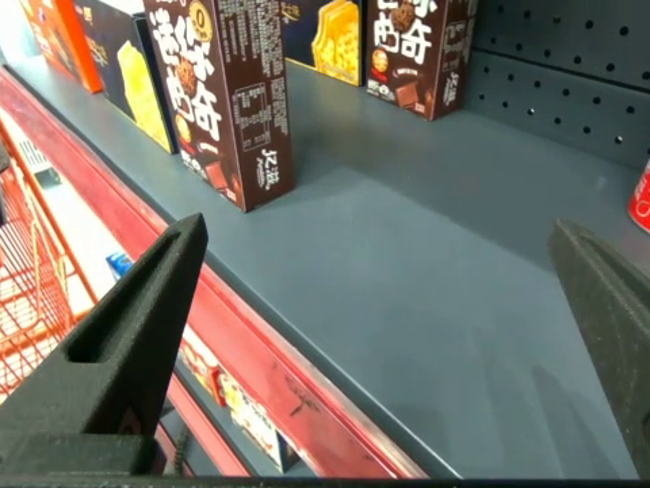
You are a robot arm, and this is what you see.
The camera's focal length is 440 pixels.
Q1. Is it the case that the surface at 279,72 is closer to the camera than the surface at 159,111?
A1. Yes

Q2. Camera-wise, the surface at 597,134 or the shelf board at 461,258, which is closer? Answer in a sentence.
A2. Between the shelf board at 461,258 and the surface at 597,134, the nearer to the camera turns out to be the shelf board at 461,258.

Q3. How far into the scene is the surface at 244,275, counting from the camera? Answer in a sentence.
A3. The surface at 244,275 has a depth from the camera of 264 mm.

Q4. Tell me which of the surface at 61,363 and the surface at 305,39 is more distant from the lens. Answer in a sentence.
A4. Of the surface at 61,363 and the surface at 305,39, the one farther from the camera is the surface at 305,39.

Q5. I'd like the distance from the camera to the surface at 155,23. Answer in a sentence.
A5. The camera sees the surface at 155,23 at a depth of 301 mm.

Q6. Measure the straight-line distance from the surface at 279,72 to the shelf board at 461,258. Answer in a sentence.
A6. The actual distance between the surface at 279,72 and the shelf board at 461,258 is close to 165 mm.

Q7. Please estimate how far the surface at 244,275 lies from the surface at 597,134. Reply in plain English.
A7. Straight-line distance, the surface at 244,275 to the surface at 597,134: 296 mm.

